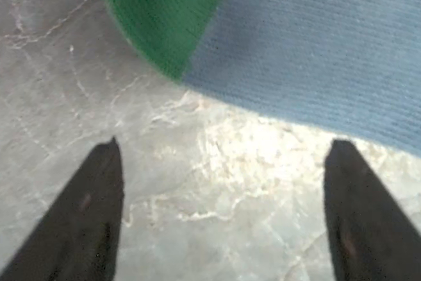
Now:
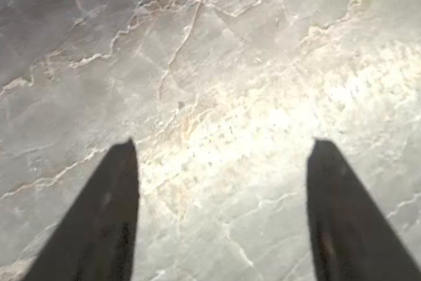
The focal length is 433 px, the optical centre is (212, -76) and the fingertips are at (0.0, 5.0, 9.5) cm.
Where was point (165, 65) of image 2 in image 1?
[298, 249]
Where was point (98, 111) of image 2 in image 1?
[203, 279]
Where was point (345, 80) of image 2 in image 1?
out of view
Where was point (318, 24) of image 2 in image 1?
out of view
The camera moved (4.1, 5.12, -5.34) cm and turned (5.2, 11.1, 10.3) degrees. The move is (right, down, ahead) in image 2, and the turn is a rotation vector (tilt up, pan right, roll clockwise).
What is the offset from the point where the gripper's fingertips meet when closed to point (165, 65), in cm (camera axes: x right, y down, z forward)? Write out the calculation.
Same point in image 1: (298, 249)
Lens distortion: small
Without the rotation = (298, 249) rotated by (-5.2, -11.1, -10.3) degrees = (279, 288)
Parallax in y = 288 - 65 = 223 px
Pixels from centre = 288 - (-76) = 364 px
Depth = (focal length * move down - pixels from centre * move ahead) / parallax = (433 * 5.12 - 364 * (-5.34)) / 223 = (2216.96 - (-1943.76)) / 223 = 4160.72 / 223 = 18.7 cm
Right of the camera: about -2.0 cm
Down from the camera: about 5.7 cm
From the fingertips = (right, down, depth) - fingertips = (-2.0, 5.7, 18.7) - (0.0, 5.0, 9.5) = (-2.0, 0.7, 9.2) cm
Between the fingers? no
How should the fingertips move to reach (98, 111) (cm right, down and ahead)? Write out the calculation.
Same point in image 1: (203, 279)
Lens distortion: small
Without the rotation = (203, 279) rotated by (-5.2, -11.1, -10.3) degrees = (188, 357)
Parallax in y = 357 - 111 = 246 px
Pixels from centre = 357 - (-76) = 433 px
Depth = (focal length * move down - pixels from centre * move ahead) / parallax = (433 * 5.12 - 433 * (-5.34)) / 246 = (2216.96 - (-2312.22)) / 246 = 4529.18 / 246 = 18.4 cm
Right of the camera: about -4.9 cm
Down from the camera: about 7.5 cm
From the fingertips = (right, down, depth) - fingertips = (-4.9, 7.5, 18.4) - (0.0, 5.0, 9.5) = (-4.9, 2.5, 8.9) cm
Between the fingers? no
